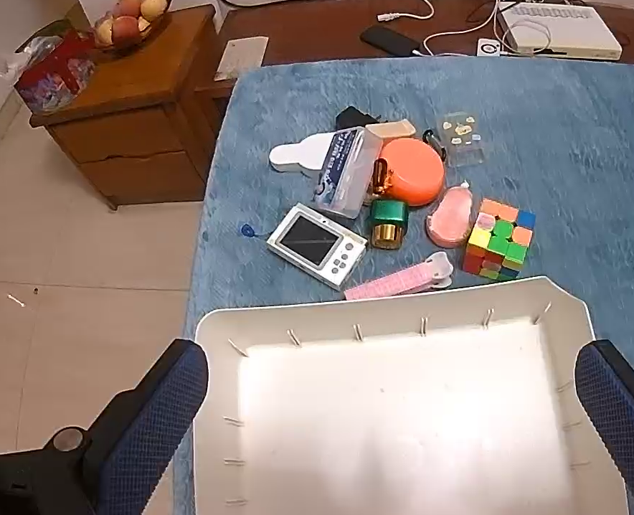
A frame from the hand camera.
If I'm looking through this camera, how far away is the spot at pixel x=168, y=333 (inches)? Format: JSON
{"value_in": 46.7}

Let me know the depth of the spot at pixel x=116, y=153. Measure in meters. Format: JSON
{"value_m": 1.142}

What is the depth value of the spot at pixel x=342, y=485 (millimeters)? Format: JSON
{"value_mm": 350}

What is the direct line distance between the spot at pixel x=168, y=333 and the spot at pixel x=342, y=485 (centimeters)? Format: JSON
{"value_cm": 94.4}

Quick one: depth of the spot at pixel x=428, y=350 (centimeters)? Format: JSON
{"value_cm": 39.1}

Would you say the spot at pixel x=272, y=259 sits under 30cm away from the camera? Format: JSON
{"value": false}

